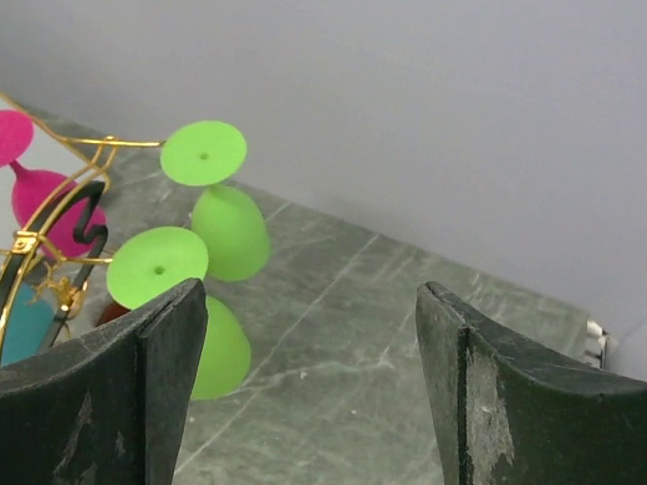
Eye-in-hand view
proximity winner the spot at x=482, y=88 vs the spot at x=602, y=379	spot at x=602, y=379
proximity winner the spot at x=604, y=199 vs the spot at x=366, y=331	spot at x=604, y=199
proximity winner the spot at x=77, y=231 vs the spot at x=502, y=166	spot at x=77, y=231
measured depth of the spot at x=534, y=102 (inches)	20
